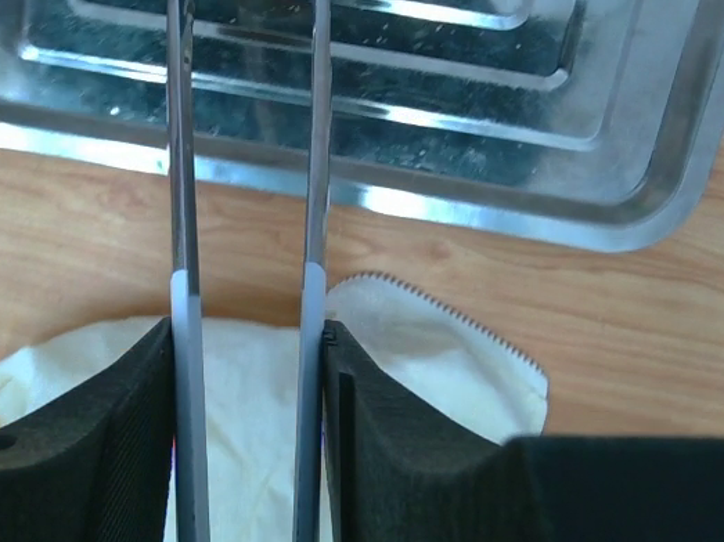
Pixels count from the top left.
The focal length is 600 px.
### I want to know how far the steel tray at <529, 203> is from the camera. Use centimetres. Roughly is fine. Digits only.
27

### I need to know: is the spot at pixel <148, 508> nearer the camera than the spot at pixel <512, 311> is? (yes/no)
yes

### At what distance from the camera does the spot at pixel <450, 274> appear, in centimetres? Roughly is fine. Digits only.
28

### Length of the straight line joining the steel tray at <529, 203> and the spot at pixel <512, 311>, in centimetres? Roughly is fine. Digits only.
5

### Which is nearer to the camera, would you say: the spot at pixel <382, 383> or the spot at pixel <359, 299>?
spot at pixel <382, 383>

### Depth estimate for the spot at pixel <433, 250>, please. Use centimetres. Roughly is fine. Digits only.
28

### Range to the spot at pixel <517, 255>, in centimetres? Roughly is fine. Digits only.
28

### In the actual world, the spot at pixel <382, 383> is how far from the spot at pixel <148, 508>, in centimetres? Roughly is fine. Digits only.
5

